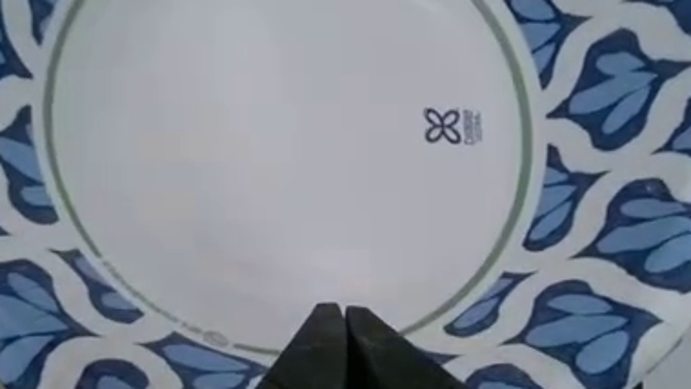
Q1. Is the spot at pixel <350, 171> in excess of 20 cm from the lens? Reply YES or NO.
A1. NO.

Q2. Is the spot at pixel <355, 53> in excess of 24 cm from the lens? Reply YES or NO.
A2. NO.

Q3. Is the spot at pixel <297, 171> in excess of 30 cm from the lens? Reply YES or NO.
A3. NO.

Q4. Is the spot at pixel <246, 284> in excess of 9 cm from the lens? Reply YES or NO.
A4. YES.

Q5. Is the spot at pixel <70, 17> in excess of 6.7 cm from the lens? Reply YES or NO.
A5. YES.

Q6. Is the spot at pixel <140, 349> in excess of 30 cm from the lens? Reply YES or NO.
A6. NO.

